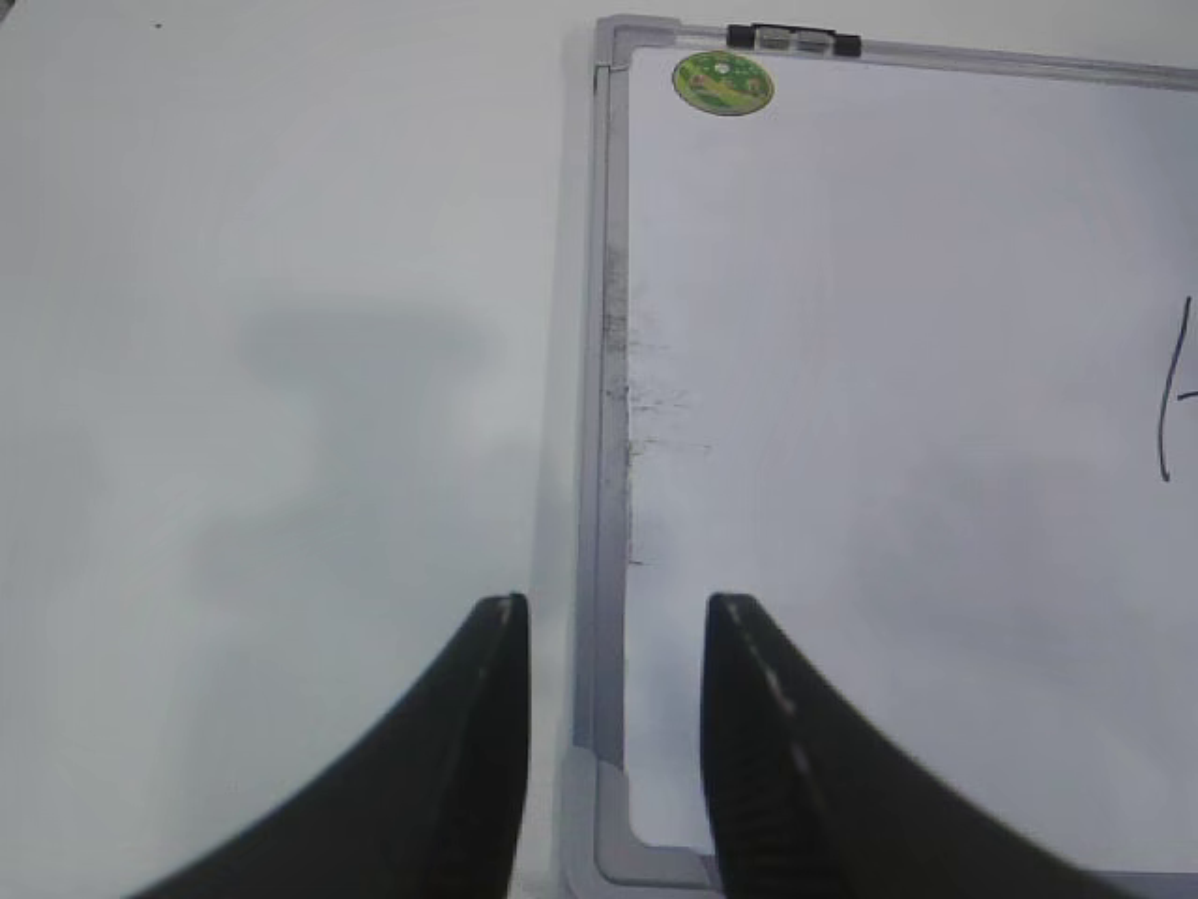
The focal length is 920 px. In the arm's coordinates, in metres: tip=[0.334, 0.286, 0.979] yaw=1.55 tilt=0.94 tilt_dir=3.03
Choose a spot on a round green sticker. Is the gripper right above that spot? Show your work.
Round green sticker: pixel (721, 83)
Where the gripper would land: (526, 875)
Error right in the image ≈ 0.086 m
Error up in the image ≈ 0.389 m
Image right, in the arm's axes = (cos(yaw), sin(yaw)) = (cos(1.55), sin(1.55)) = (0.021, 1.000)
Image up, in the arm's axes = (-sin(yaw), cos(yaw)) = (-1.000, 0.021)
Move = error right * image right + error up * image up = 0.086 * (0.021, 1.000) + 0.389 * (-1.000, 0.021) = (-0.387, 0.094) m
Target = tip + move = (0.334, 0.286) + (-0.387, 0.094) = (-0.053, 0.380) m
Distance to move = sqrt((-0.387)^2 + 0.094^2) = 0.398 m
Lined up (within 0.02 m)? 0.398 >= 0.02, so no
